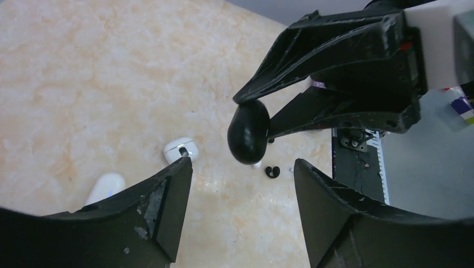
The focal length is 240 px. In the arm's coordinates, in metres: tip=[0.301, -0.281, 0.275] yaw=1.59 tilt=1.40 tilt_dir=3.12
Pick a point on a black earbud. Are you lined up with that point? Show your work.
Black earbud: at (272, 172)
Where the gripper would land if lowered straight down: (197, 229)
Error right in the picture ≈ 0.129 m
Error up in the picture ≈ 0.106 m
Picture right, in the arm's axes = (cos(yaw), sin(yaw)) = (cos(1.59), sin(1.59)) = (-0.019, 1.000)
Picture up, in the arm's axes = (-sin(yaw), cos(yaw)) = (-1.000, -0.019)
Move = error right × picture right + error up × picture up = 0.129 × (-0.019, 1.000) + 0.106 × (-1.000, -0.019) = (-0.108, 0.127) m
Target = tip + move = (0.301, -0.281) + (-0.108, 0.127) = (0.193, -0.154) m
Length of the move = √((-0.108)² + 0.127²) = 0.167 m
Lined up (within 0.02 m)? 0.167 ≥ 0.02, so no
